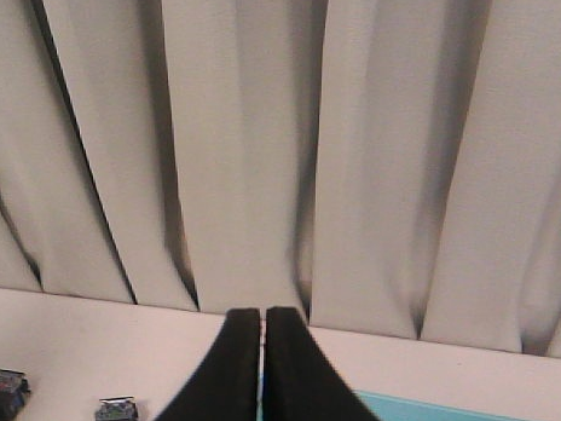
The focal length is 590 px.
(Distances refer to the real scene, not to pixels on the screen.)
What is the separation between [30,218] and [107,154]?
6.73 inches

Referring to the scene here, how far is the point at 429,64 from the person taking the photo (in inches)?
17.52

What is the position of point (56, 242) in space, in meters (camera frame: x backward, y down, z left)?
(-0.654, 0.036, 0.249)

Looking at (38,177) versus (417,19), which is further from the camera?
(38,177)

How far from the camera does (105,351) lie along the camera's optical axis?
651 millimetres

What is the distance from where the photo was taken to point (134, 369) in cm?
62.9

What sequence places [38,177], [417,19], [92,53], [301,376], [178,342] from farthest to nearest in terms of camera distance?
[178,342]
[38,177]
[92,53]
[417,19]
[301,376]

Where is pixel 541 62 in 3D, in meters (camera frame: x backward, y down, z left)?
(-0.411, -0.100, -0.176)

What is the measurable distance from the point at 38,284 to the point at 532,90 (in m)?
0.591

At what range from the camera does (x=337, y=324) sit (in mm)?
655

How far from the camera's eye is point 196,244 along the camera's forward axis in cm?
60.5

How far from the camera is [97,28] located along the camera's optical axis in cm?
46.3

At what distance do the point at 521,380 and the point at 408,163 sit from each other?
0.858 ft

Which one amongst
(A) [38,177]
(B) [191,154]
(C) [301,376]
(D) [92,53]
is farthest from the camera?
(A) [38,177]

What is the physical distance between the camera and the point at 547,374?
1.984 ft

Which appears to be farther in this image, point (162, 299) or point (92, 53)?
point (162, 299)

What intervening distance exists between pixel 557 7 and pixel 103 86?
34.1cm

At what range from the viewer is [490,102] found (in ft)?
1.442

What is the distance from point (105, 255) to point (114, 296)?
7.4cm

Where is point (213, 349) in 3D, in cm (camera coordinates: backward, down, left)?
(-9.4, 2.2, 1.1)

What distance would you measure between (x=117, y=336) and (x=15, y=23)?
34.9 centimetres

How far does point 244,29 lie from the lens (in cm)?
44.1

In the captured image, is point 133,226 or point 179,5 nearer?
point 179,5
